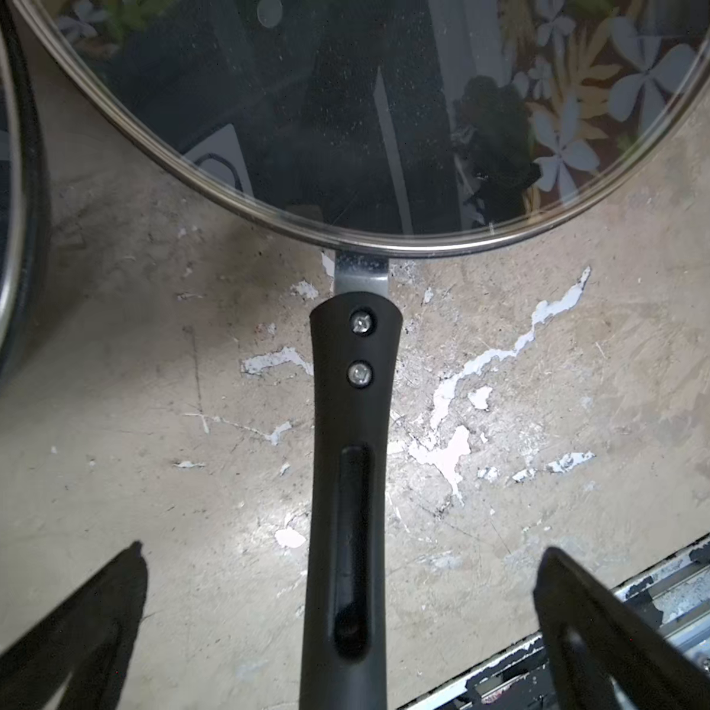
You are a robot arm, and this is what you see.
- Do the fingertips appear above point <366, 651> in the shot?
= yes
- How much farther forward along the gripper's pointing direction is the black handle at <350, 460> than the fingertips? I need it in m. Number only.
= 0.045
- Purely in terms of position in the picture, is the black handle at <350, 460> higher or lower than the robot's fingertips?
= higher
